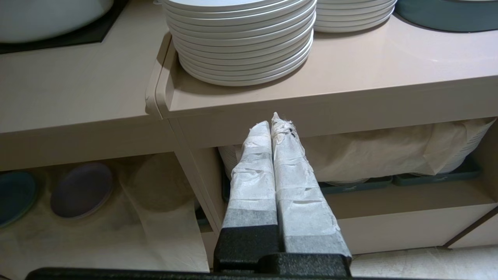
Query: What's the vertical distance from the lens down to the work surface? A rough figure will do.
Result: 239 mm
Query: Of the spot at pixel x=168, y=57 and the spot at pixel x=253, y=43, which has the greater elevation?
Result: the spot at pixel x=253, y=43
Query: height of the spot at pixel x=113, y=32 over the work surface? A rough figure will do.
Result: 0 mm
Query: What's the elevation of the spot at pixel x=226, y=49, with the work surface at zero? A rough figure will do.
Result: 70 mm
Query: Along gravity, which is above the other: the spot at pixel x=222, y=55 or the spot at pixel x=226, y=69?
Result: the spot at pixel x=222, y=55
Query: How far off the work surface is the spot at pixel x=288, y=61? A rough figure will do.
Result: 29 mm
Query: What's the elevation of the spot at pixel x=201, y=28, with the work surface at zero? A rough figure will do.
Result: 98 mm
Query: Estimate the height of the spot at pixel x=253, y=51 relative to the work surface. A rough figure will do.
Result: 62 mm
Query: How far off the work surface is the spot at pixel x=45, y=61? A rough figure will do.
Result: 0 mm
